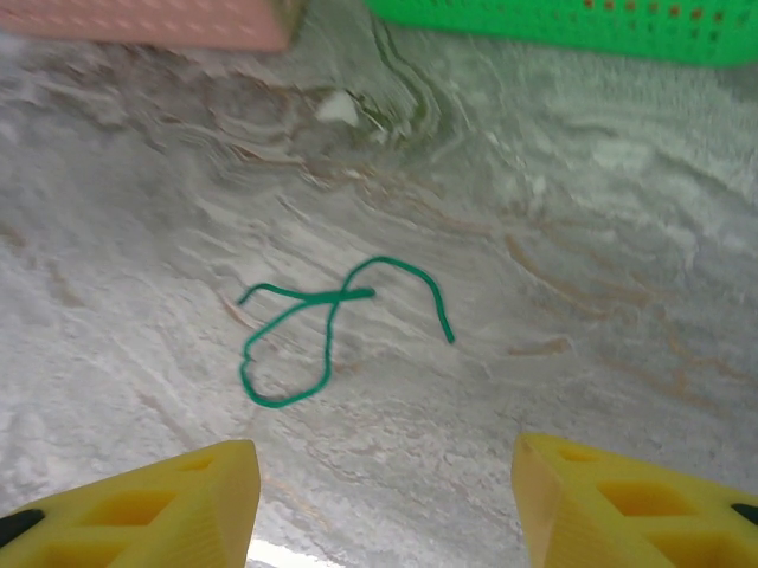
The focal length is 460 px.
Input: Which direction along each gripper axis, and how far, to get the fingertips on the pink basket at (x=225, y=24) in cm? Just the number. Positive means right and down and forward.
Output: -7.6, -9.2, 18.9
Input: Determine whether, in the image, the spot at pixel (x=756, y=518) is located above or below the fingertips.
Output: below
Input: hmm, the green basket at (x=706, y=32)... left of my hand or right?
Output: right
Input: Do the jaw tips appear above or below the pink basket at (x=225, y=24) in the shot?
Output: below
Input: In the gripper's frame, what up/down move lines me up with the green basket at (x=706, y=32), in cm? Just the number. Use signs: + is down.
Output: -8.4
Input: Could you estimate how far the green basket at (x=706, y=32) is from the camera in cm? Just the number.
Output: 17.3
